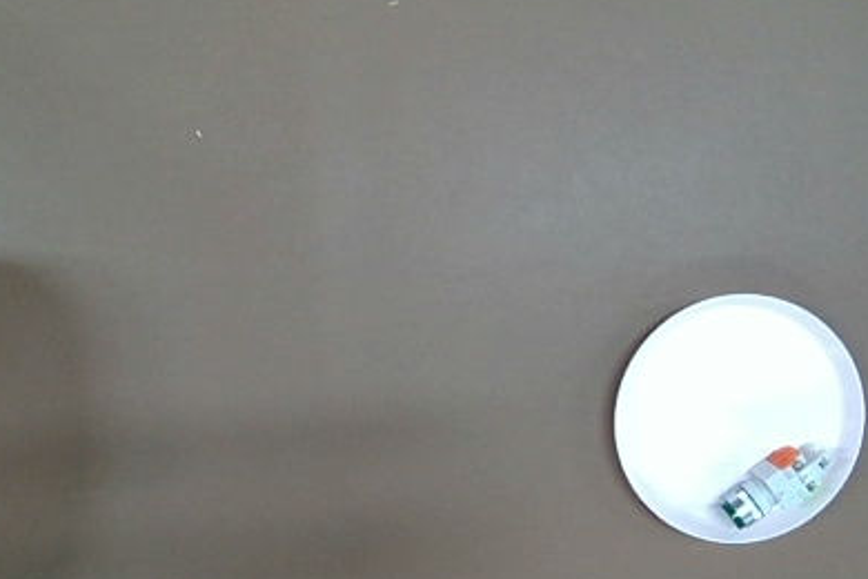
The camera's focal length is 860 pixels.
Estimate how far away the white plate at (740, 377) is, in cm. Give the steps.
Actual size: about 18.6 cm
Edges: (615, 418), (864, 418)
Size in the image = 864 - 615 = 249 px
Distance from the camera = focal length * actual size / size in the image = 860 * 18.6 / 249 = 64.2 cm
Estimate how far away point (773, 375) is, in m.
0.638
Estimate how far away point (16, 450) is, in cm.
64.2
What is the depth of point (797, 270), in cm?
63.3
